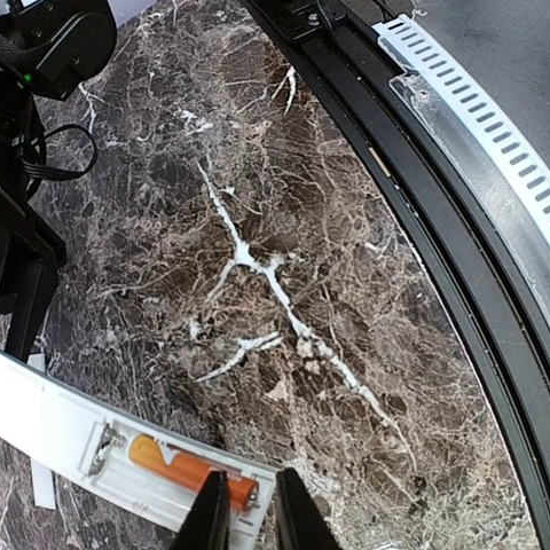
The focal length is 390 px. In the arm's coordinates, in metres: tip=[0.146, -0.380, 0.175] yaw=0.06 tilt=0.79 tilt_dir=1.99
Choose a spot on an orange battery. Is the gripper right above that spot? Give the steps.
Orange battery: at (175, 464)
Going straight down, the gripper lands at: (253, 484)
Offset right in the picture ≈ -0.028 m
Offset up in the picture ≈ 0.003 m
Picture right, in the arm's axes = (cos(yaw), sin(yaw)) = (cos(0.06), sin(0.06)) = (0.998, 0.060)
Picture up, in the arm's axes = (-sin(yaw), cos(yaw)) = (-0.060, 0.998)
Move = offset right × picture right + offset up × picture up = -0.028 × (0.998, 0.060) + 0.003 × (-0.060, 0.998) = (-0.028, 0.001) m
Target = tip + move = (0.146, -0.380) + (-0.028, 0.001) = (0.118, -0.379) m
Distance to move = √((-0.028)² + 0.001²) = 0.028 m
Lined up (within 0.02 m)? 0.028 ≥ 0.02, so no
